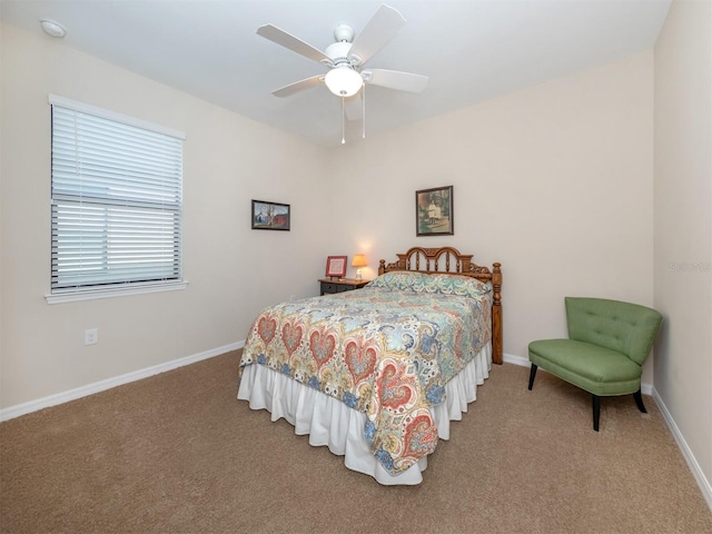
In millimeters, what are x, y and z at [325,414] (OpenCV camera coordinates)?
(-187, 899, 1839)

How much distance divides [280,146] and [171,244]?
1.87 metres

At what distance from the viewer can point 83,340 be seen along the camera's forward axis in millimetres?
2480

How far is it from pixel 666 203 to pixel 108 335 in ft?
14.7

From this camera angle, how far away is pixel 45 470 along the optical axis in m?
1.64

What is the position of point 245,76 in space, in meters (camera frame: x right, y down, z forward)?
(-1.01, -1.74, 2.74)

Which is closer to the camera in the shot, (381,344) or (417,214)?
(381,344)

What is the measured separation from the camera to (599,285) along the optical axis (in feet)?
8.75

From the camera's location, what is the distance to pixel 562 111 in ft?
9.20

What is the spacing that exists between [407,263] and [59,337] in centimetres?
337

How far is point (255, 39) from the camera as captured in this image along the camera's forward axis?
2266 millimetres

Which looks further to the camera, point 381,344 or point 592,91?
point 592,91

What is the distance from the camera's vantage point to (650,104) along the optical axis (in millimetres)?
2428

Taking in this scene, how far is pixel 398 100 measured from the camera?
10.5 ft

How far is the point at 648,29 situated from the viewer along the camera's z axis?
2189 mm

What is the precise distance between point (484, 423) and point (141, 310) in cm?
305

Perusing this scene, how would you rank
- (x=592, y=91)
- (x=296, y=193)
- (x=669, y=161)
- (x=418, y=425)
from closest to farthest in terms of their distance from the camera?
(x=418, y=425)
(x=669, y=161)
(x=592, y=91)
(x=296, y=193)

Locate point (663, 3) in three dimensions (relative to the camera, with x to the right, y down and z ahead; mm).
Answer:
(1992, -1703, 1952)

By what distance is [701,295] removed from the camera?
1.58m

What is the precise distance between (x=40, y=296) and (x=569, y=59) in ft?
15.1

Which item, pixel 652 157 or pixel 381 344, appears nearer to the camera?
pixel 381 344

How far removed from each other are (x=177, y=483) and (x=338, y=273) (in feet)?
10.3

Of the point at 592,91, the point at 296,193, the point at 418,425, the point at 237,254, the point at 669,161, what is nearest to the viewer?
the point at 418,425
